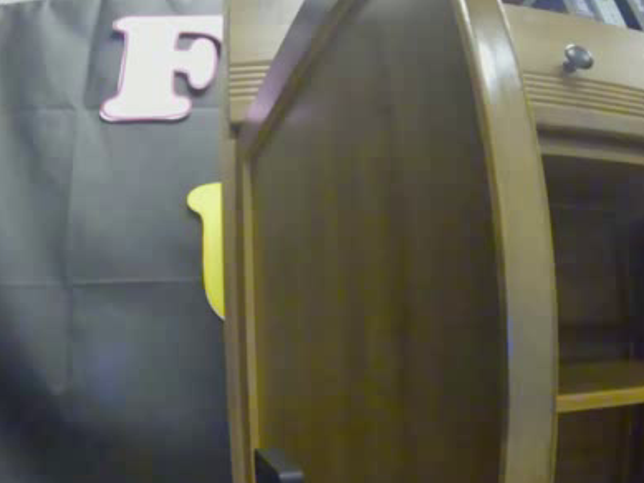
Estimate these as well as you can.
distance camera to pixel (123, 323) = 82.5 cm.
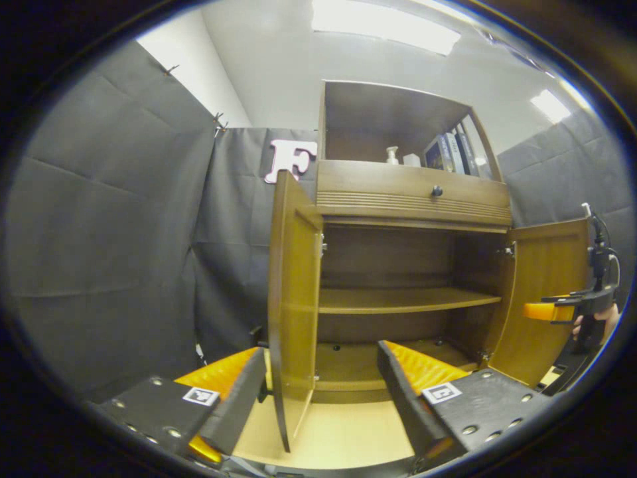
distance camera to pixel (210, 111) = 107.2 cm.
